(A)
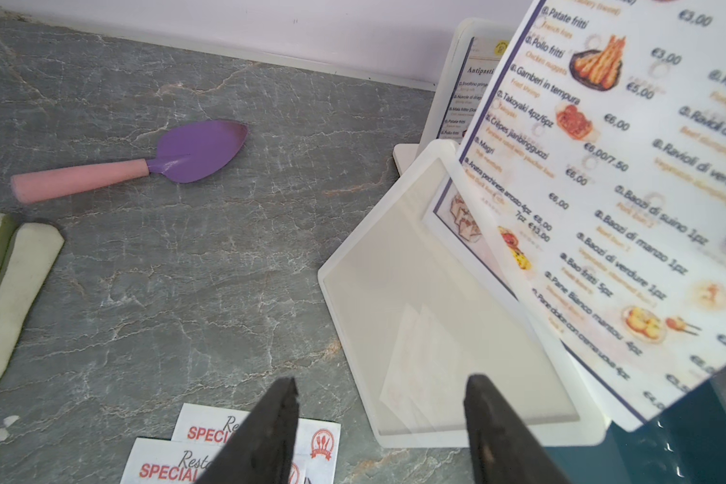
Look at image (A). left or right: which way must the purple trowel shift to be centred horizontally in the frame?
Right
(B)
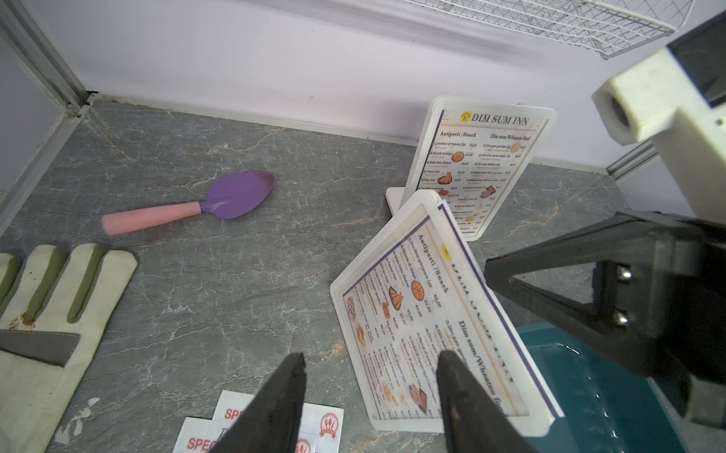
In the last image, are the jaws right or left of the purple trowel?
Right
